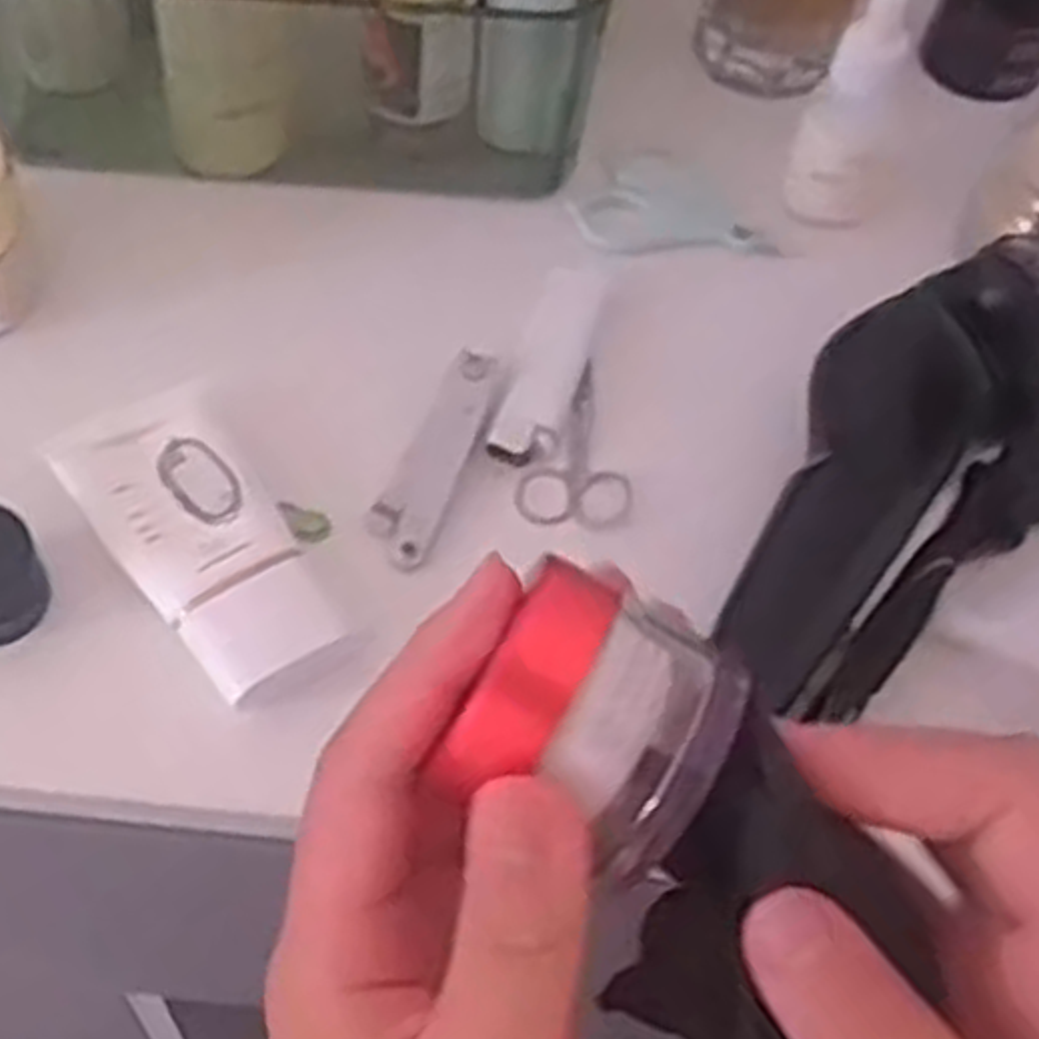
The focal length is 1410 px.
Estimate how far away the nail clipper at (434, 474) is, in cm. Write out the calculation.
Edges: (492, 355), (389, 561)
Real span ≈ 7.0 cm
Span in pixels = sqrt((492 - 389)^2 + (561 - 355)^2) = 230 px
Depth = focal length * real span / span in pixels = 1410 * 7.0 / 230 = 42.9 cm
